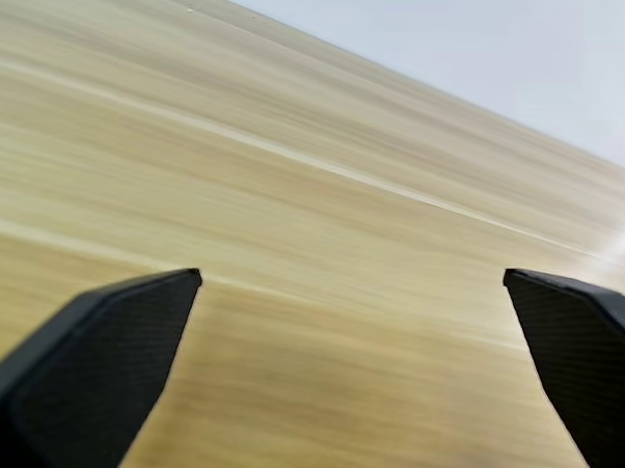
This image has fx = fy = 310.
the point at (x=347, y=401) vs the point at (x=413, y=78) nearer: the point at (x=347, y=401)
farther item, the point at (x=157, y=288) vs the point at (x=301, y=304): the point at (x=301, y=304)
depth to the point at (x=68, y=240): 13.6 cm
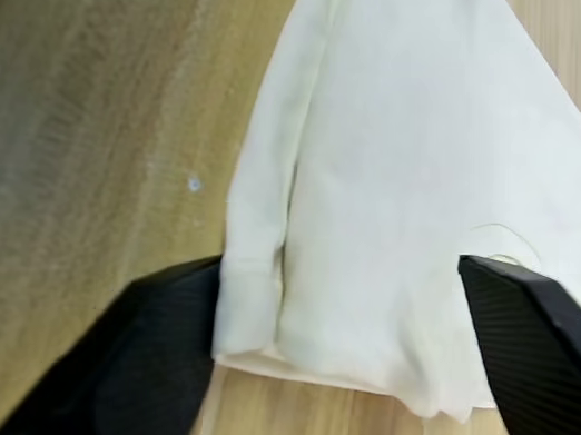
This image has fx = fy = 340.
the point at (x=237, y=0) vs the point at (x=80, y=168) nearer: the point at (x=80, y=168)
farther item, the point at (x=523, y=5) vs the point at (x=63, y=229): the point at (x=523, y=5)
depth to the point at (x=292, y=101): 10.8 cm
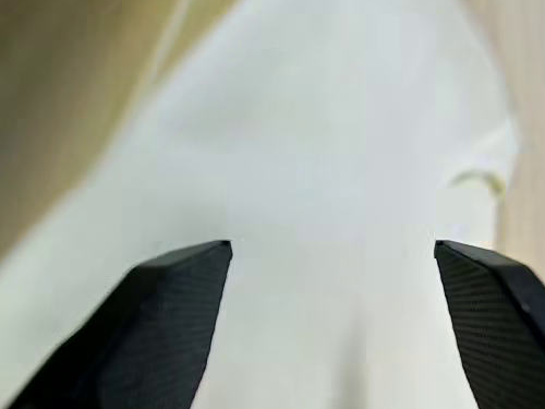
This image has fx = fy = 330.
farther item, the point at (x=206, y=277) vs the point at (x=146, y=312): the point at (x=206, y=277)
depth to the point at (x=513, y=304): 5.6 cm
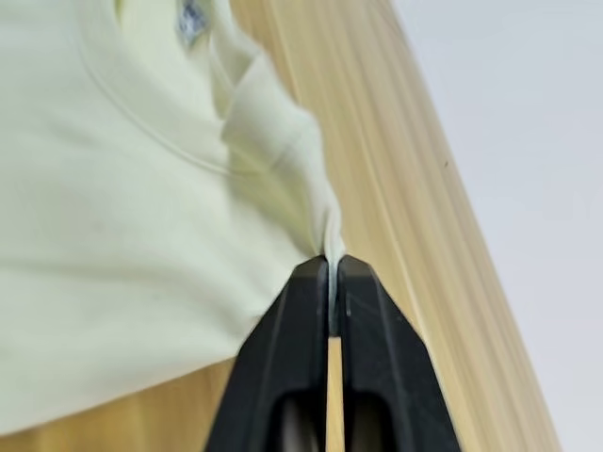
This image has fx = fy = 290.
farther item, the point at (x=329, y=230) vs the point at (x=357, y=319): the point at (x=329, y=230)
depth to the point at (x=309, y=234): 9.6 cm
